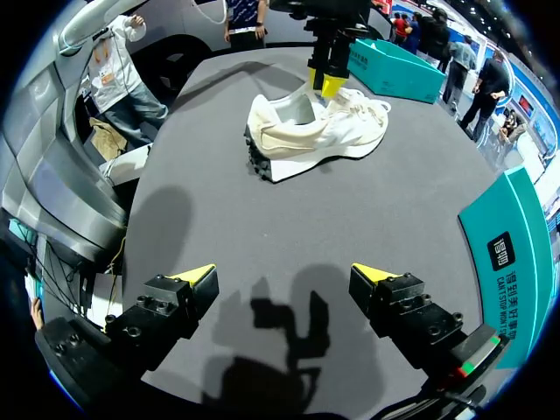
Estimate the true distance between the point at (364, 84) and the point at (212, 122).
485 millimeters
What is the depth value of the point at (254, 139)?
245 millimeters
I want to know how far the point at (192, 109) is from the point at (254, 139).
319 millimeters
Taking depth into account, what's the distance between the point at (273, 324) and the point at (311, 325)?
45 millimeters
